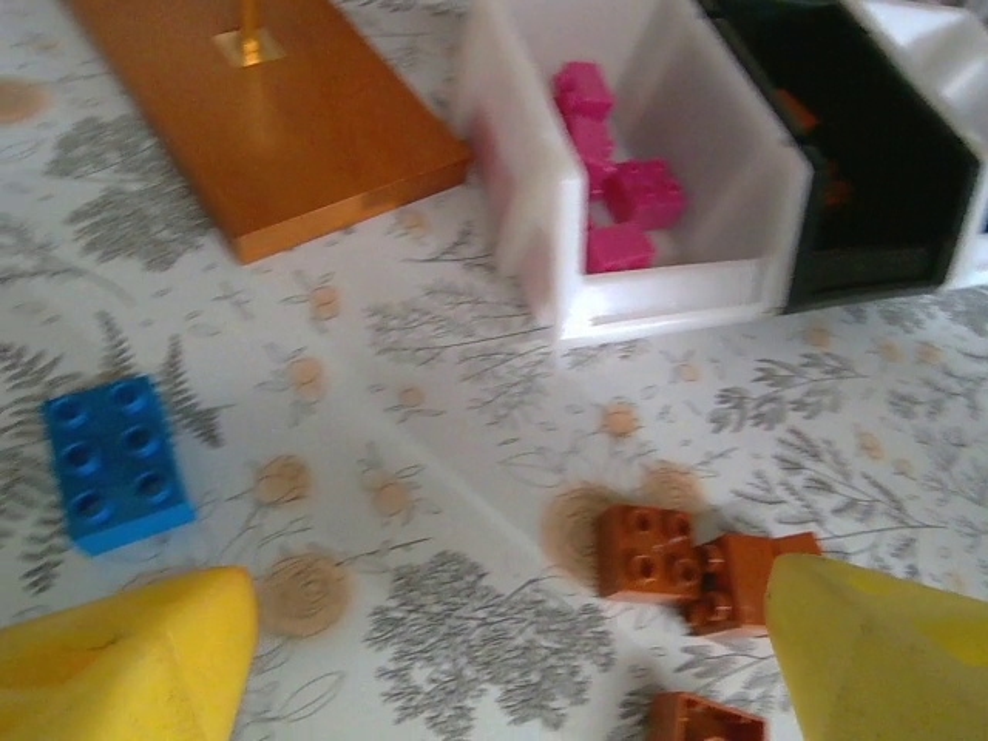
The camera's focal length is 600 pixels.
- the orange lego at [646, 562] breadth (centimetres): 3.5
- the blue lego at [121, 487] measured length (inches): 2.0
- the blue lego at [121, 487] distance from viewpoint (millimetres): 180
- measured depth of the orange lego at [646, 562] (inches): 8.3
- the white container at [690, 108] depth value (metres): 0.302
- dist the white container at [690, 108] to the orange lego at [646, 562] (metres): 0.224
